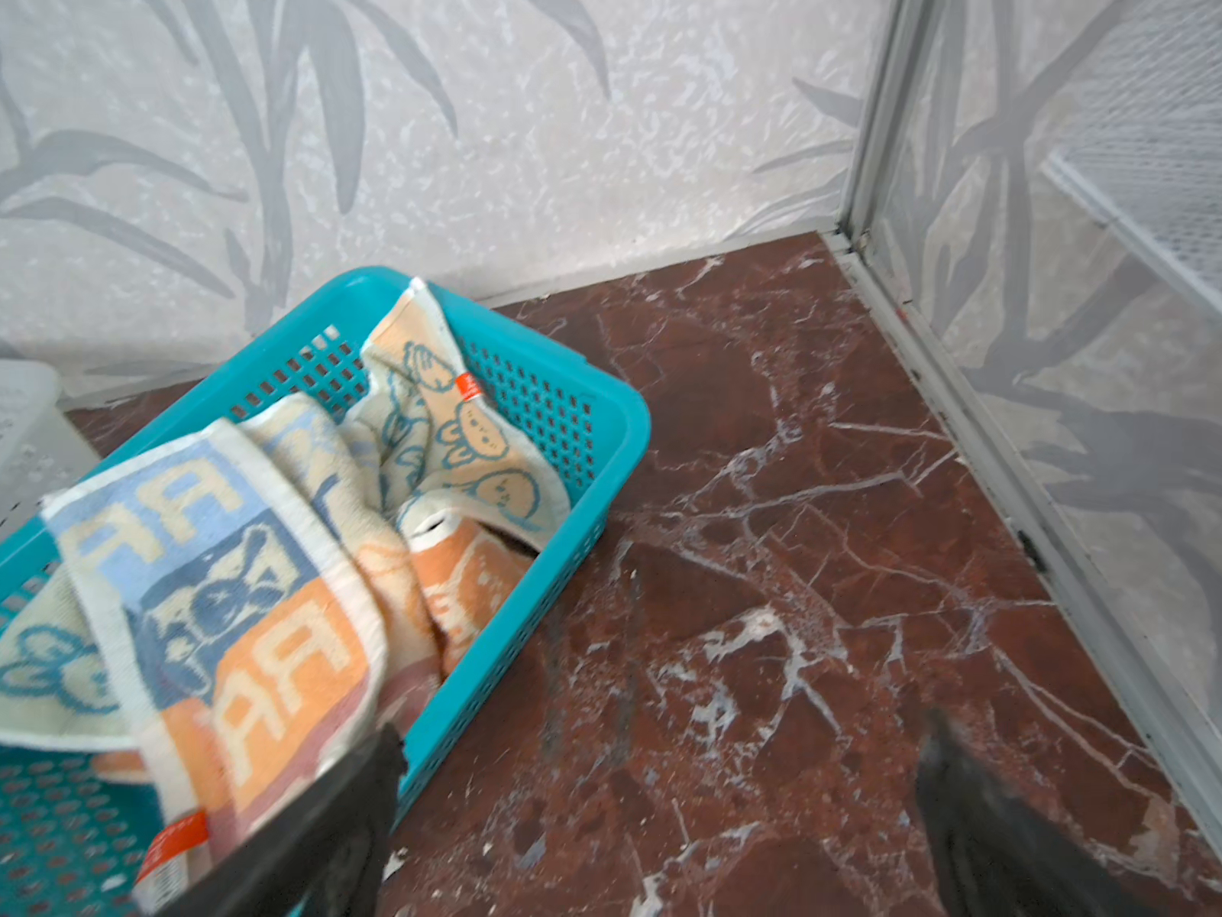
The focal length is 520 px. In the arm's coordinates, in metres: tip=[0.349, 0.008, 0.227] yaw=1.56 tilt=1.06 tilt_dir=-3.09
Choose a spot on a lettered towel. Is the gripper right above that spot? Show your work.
Lettered towel: at (228, 603)
Spot straight below the gripper: (690, 805)
Gap right in the image ≈ -0.237 m
Gap up in the image ≈ 0.084 m
Image right, in the arm's axes = (cos(yaw), sin(yaw)) = (cos(1.56), sin(1.56)) = (0.011, 1.000)
Image up, in the arm's axes = (-sin(yaw), cos(yaw)) = (-1.000, 0.011)
Move = gap right × image right + gap up × image up = -0.237 × (0.011, 1.000) + 0.084 × (-1.000, 0.011) = (-0.087, -0.236) m
Target = tip + move = (0.349, 0.008) + (-0.087, -0.236) = (0.262, -0.228) m
Distance to move = √((-0.087)² + (-0.236)²) = 0.252 m
Lined up (within 0.02 m)? 0.252 ≥ 0.02, so no
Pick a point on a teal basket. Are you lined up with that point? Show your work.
Teal basket: at (45, 835)
Spot straight below the gripper: (690, 805)
Gap right in the image ≈ -0.319 m
Gap up in the image ≈ -0.011 m
Image right, in the arm's axes = (cos(yaw), sin(yaw)) = (cos(1.56), sin(1.56)) = (0.011, 1.000)
Image up, in the arm's axes = (-sin(yaw), cos(yaw)) = (-1.000, 0.011)
Move = gap right × image right + gap up × image up = -0.319 × (0.011, 1.000) + (-0.011) × (-1.000, 0.011) = (0.007, -0.319) m
Target = tip + move = (0.349, 0.008) + (0.007, -0.319) = (0.356, -0.311) m
Distance to move = √(0.007² + (-0.319)²) = 0.319 m
Lined up (within 0.02 m)? 0.319 ≥ 0.02, so no
